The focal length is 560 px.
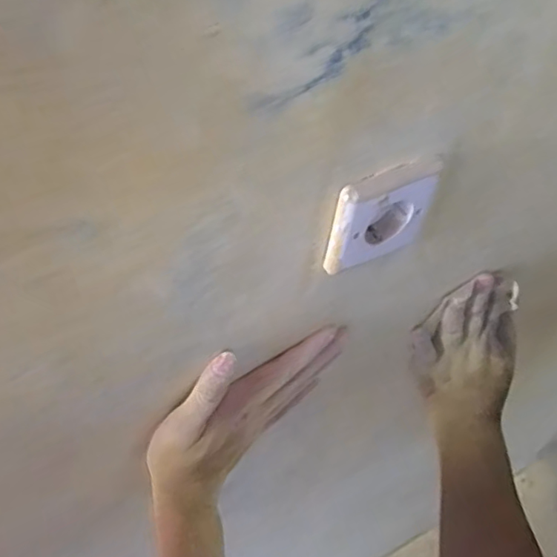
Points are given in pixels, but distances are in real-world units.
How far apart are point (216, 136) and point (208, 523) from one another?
0.954 ft

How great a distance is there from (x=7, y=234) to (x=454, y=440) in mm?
509

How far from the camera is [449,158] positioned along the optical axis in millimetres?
381

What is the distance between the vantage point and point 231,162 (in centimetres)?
27.4

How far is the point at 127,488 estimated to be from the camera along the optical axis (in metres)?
0.48

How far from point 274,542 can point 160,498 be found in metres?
0.50

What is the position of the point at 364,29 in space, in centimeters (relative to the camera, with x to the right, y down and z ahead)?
(4.1, -12.0, 25.7)

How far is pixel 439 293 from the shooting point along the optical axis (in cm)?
53.0

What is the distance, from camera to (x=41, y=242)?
0.817 feet

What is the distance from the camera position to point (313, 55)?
252 millimetres

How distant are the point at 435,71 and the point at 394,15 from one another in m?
0.06

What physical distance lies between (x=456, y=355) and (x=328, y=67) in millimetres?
415

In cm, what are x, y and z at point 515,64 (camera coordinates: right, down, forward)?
(14.4, -13.3, 34.2)

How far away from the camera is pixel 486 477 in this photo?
1.936 ft

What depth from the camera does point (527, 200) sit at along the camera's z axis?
0.49 m

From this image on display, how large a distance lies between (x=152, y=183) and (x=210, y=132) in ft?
0.12

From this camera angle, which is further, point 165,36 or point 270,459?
point 270,459

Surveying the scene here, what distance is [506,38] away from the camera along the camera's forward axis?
320mm

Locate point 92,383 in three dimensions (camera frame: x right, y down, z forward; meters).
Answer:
(-0.117, 0.064, 0.349)
